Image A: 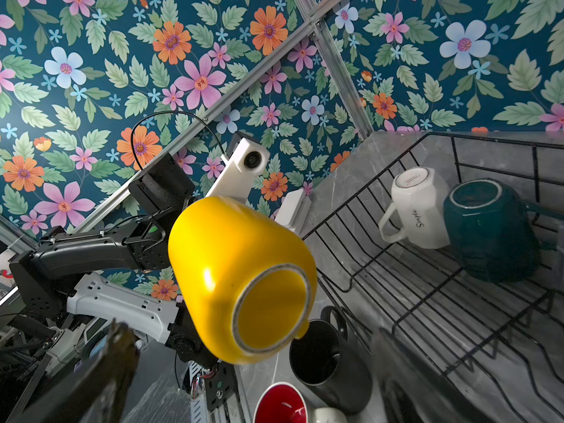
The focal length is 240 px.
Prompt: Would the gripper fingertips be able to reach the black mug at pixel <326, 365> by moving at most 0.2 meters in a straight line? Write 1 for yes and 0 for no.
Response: 0

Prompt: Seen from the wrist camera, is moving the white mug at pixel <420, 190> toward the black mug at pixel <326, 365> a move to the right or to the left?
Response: Left

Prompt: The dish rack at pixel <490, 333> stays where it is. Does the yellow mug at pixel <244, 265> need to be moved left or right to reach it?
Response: Right

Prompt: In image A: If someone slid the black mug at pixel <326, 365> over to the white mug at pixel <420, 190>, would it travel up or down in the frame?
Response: Up

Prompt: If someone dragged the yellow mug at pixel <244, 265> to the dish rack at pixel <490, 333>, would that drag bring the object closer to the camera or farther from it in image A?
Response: Farther

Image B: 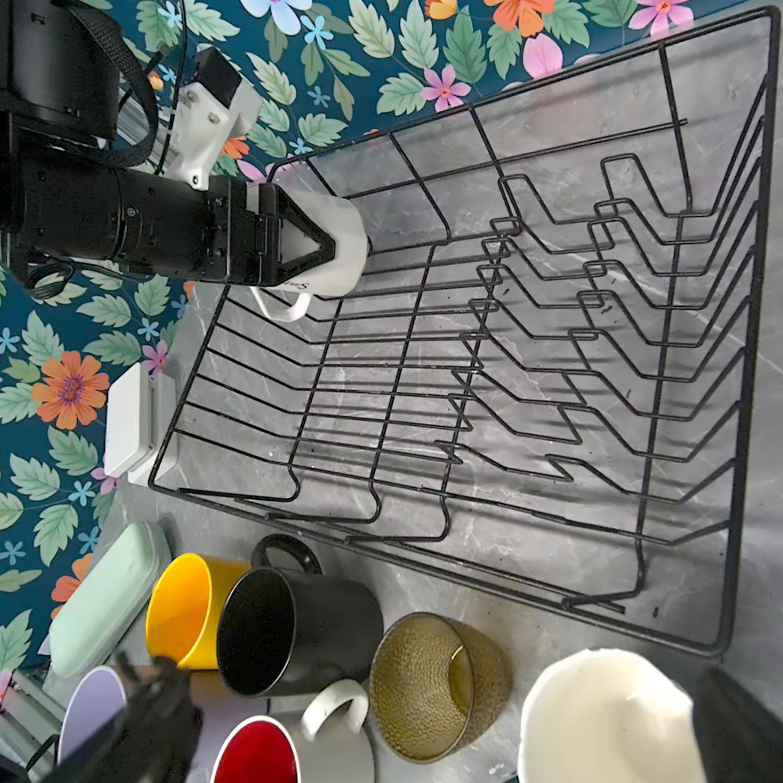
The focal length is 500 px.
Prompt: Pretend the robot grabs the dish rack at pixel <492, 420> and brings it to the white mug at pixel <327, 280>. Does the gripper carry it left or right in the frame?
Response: Left

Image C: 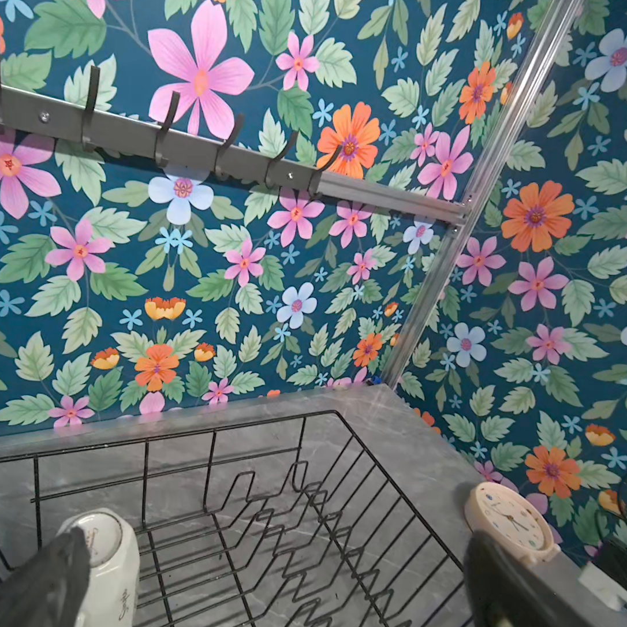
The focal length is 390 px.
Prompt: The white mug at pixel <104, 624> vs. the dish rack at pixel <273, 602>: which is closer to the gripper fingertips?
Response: The white mug

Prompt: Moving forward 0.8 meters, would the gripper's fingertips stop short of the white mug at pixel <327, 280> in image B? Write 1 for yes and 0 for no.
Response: 0

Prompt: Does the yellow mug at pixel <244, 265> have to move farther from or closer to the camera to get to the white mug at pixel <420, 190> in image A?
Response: Farther

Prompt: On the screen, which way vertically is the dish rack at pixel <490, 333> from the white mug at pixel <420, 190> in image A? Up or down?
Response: Down

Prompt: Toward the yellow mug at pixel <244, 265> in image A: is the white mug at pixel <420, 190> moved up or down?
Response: Down

